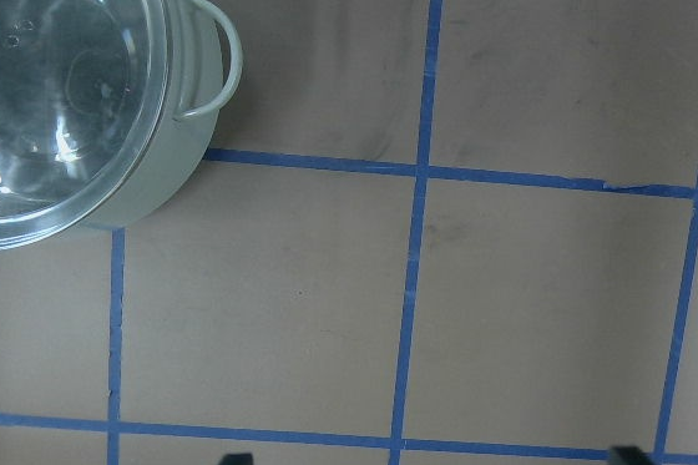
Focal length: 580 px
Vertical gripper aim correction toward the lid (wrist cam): up
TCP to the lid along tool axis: 10.4 inches
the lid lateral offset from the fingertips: 9.1 inches to the left
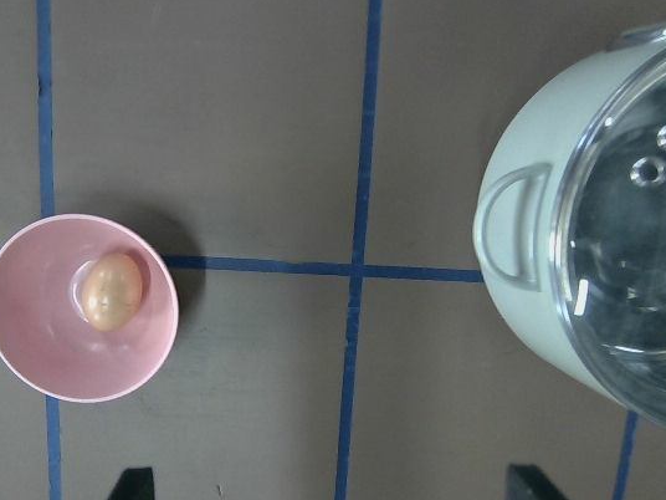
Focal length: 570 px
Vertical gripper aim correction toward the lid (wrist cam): up
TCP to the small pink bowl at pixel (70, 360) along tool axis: 10.7 inches
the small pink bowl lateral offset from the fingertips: 6.8 inches to the left
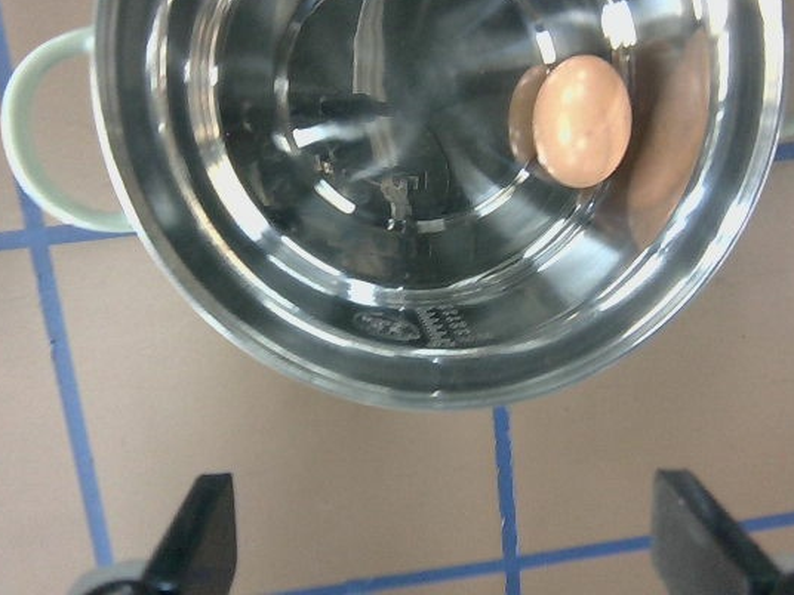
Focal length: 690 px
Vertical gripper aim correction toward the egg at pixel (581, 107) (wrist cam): up
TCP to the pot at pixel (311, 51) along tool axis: 6.4 inches
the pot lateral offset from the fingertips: 1.8 inches to the left
